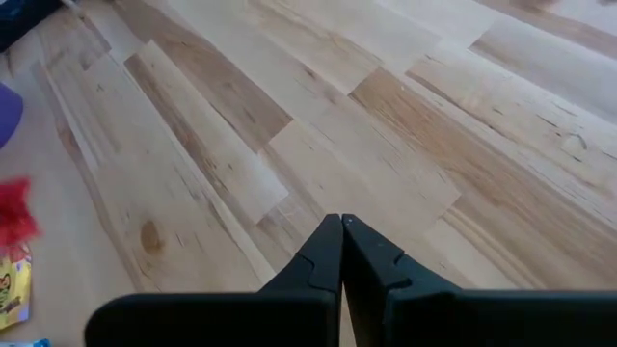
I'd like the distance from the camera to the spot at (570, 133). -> Maybe 199 mm.
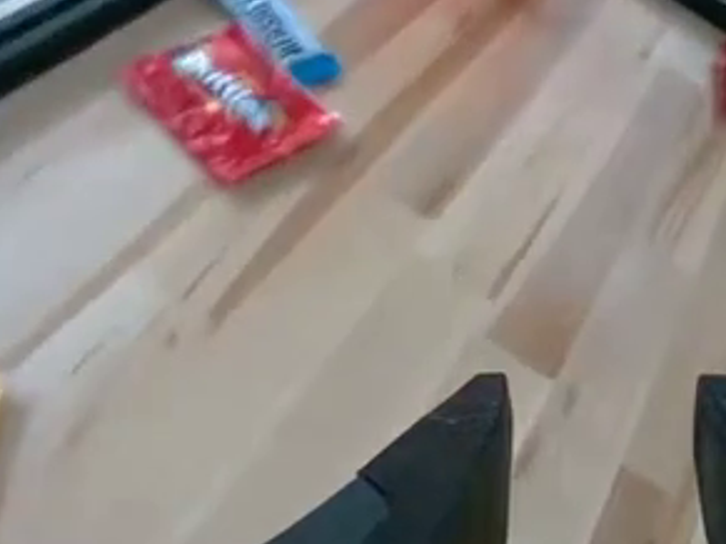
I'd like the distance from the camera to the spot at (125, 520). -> Maybe 301 mm.
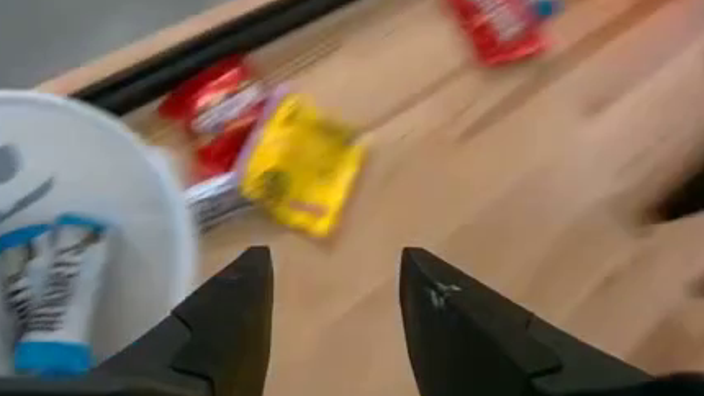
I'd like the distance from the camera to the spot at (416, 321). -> Maybe 94 mm.
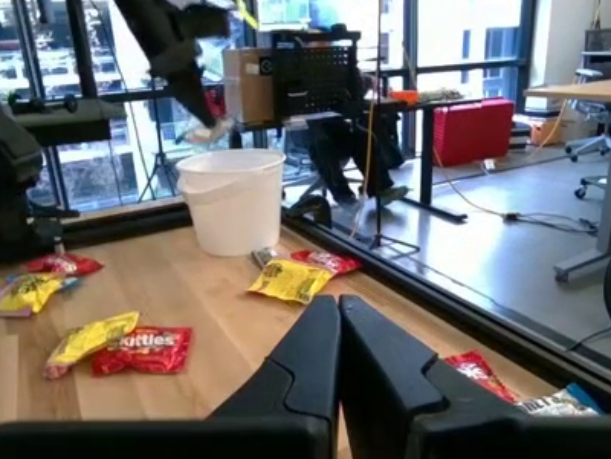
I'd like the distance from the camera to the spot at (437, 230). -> Maybe 3140 mm.
